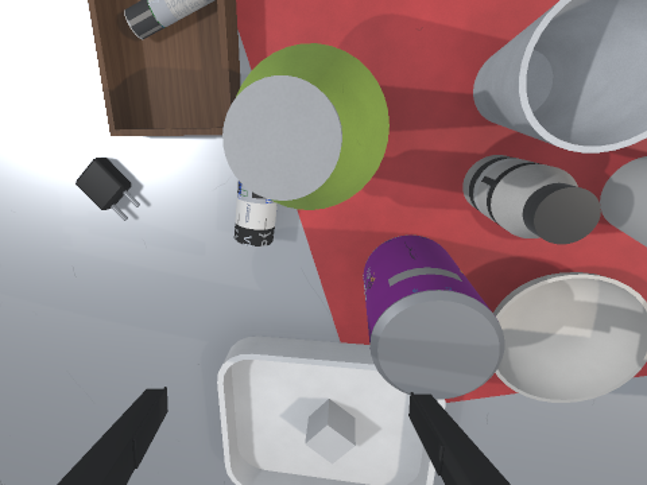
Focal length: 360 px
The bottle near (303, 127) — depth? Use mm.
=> 87mm
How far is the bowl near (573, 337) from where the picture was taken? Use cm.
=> 32.3cm
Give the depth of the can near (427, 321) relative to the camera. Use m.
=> 0.208m
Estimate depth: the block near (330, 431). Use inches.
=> 13.1in
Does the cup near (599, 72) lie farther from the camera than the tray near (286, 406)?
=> no
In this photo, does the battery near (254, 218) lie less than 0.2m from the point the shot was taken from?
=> no
